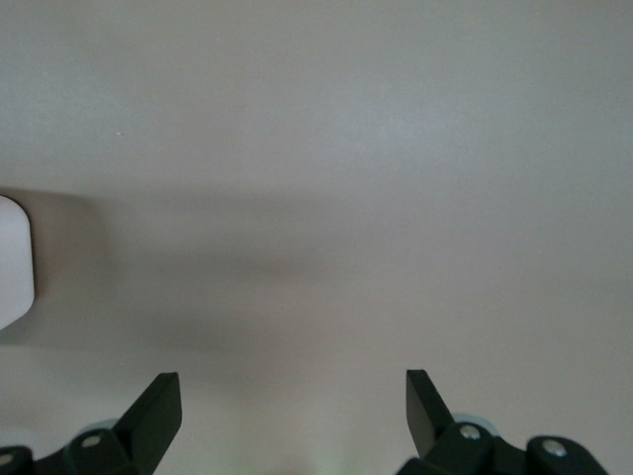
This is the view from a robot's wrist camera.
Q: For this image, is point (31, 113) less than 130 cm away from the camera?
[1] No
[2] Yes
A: [2]
